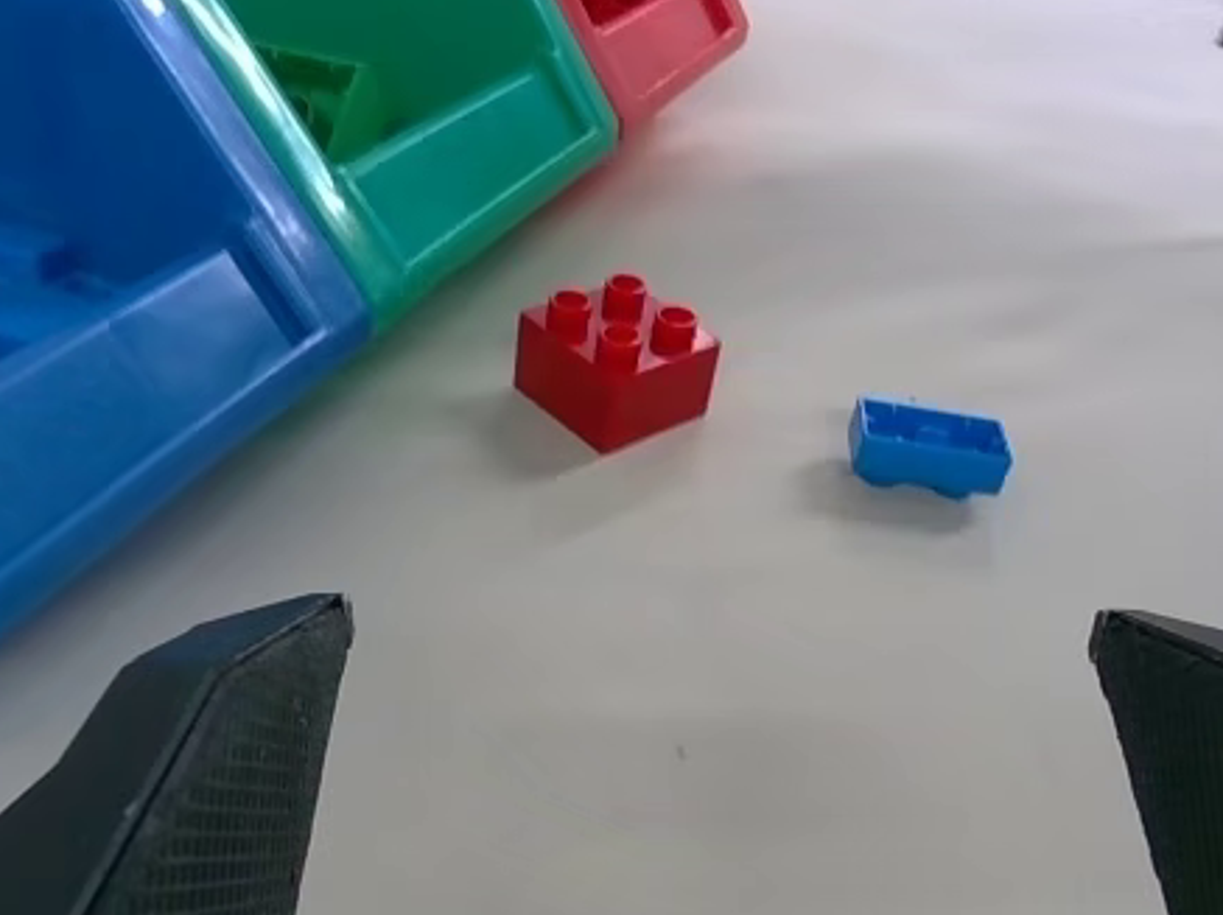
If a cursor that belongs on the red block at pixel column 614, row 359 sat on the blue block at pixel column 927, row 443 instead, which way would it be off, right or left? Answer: Right.
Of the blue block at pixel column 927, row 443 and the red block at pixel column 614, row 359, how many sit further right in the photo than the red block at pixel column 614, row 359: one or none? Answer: One.
